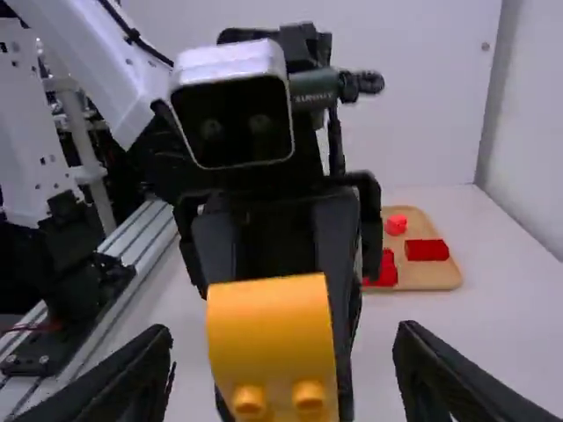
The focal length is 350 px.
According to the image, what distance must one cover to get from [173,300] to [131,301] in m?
0.07

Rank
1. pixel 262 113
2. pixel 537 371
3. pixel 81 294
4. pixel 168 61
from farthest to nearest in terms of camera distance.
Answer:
pixel 81 294, pixel 537 371, pixel 168 61, pixel 262 113

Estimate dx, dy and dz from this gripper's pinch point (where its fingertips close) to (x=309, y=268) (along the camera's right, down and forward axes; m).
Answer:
(0.012, -0.009, 0.074)

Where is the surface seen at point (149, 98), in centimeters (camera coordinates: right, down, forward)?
(-9.4, -8.3, 24.5)

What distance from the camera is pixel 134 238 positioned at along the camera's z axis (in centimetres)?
66.5

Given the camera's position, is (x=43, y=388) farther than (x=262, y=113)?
Yes

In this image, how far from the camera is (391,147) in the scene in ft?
2.69

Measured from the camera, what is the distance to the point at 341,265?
13.0cm

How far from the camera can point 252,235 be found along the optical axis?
0.527ft

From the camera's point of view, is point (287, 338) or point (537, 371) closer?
point (287, 338)

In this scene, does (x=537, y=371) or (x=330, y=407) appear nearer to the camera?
(x=330, y=407)

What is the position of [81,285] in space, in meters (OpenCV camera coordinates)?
(-0.253, 0.088, 0.431)

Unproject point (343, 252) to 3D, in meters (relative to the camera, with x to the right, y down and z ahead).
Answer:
(0.023, 0.014, 0.133)

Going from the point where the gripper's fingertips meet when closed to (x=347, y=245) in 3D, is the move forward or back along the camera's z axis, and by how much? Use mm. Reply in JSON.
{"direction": "forward", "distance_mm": 40}

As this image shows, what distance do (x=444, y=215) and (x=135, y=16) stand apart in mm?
784

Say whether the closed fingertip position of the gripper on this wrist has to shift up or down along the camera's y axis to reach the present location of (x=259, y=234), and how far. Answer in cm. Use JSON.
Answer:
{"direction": "up", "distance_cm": 2.6}

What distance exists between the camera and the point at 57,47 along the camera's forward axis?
254 millimetres

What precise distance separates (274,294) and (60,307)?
446mm

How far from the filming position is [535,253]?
1.862ft

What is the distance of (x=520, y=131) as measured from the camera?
0.69m

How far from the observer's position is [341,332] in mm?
113

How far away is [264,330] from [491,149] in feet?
2.92

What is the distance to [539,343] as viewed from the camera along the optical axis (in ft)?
1.34

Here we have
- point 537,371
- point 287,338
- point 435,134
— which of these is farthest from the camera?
point 435,134

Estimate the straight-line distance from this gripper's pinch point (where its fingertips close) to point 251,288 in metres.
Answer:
0.02

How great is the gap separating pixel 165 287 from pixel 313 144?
0.49 metres

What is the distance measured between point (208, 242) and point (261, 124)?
53 mm
